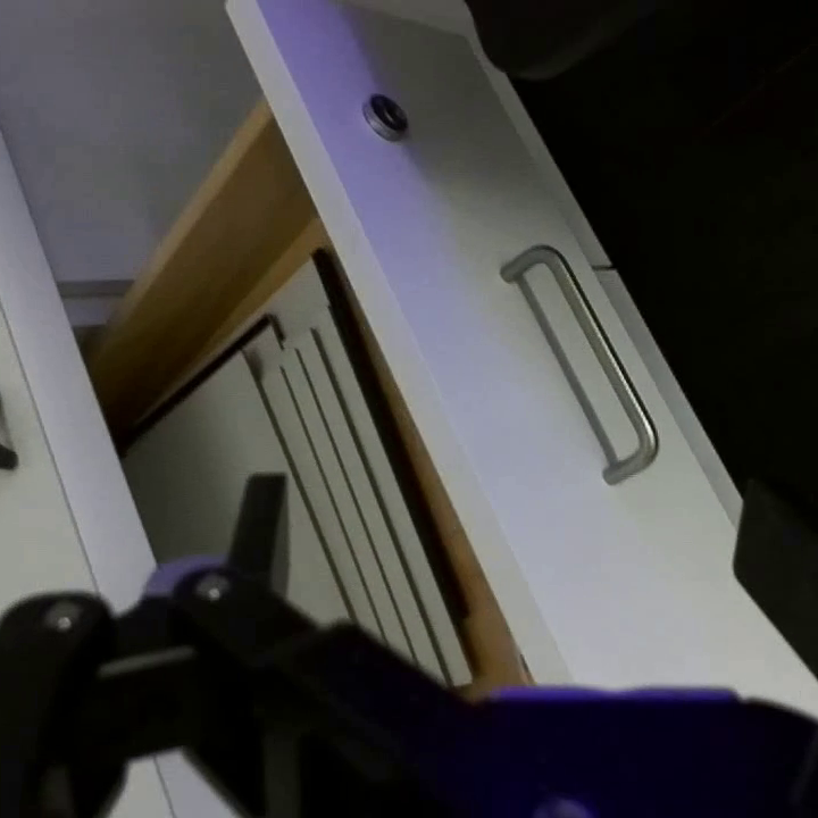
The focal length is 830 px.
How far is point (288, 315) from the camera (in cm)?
54.3
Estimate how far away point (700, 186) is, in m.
1.02
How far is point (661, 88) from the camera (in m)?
1.04
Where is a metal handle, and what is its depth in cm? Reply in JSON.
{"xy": [626, 467], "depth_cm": 34.3}
